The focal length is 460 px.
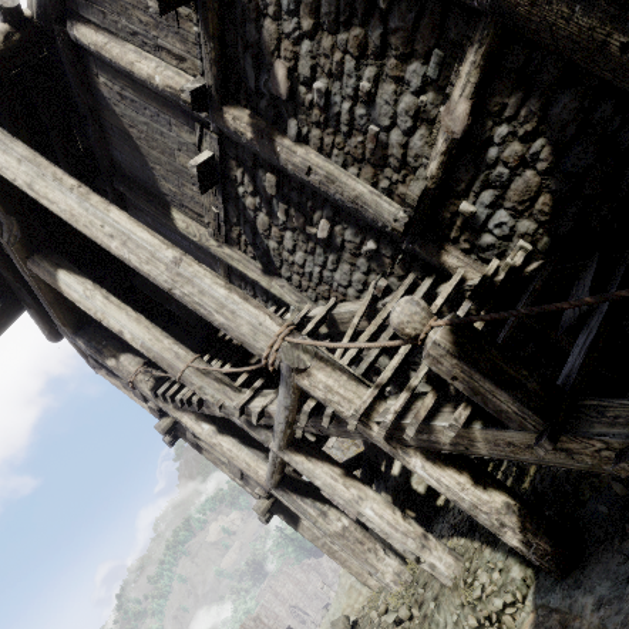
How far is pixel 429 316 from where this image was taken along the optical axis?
2.91 meters

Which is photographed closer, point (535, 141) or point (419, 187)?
point (535, 141)

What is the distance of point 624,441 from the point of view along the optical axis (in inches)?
88.5

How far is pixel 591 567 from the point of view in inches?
129

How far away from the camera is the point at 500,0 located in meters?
3.28

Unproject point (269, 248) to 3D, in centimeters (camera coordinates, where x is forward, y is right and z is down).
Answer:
(735, -65, -97)

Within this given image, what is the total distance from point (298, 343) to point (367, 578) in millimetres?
7723

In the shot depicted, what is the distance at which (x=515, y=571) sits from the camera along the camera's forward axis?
13.9ft

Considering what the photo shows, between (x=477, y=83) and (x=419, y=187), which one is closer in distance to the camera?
(x=477, y=83)

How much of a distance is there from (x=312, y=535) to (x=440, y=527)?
323 cm

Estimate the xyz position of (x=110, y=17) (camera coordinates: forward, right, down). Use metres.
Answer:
(6.34, -2.41, -3.52)

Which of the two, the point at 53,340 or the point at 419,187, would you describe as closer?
the point at 419,187

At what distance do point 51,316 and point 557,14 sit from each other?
8.83 meters

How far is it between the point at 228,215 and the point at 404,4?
4.24 m

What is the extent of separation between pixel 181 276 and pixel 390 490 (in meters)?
6.81

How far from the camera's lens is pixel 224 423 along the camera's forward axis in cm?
858

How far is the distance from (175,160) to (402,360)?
16.4 feet

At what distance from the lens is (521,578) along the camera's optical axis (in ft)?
13.4

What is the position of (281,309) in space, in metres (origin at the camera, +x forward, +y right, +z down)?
(8.40, -0.56, -0.04)

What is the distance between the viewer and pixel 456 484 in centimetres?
378

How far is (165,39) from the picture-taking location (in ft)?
19.7

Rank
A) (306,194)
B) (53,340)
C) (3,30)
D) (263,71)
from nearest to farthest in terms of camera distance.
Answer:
(263,71)
(306,194)
(3,30)
(53,340)

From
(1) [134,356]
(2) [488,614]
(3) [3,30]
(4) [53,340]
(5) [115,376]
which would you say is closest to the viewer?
(2) [488,614]
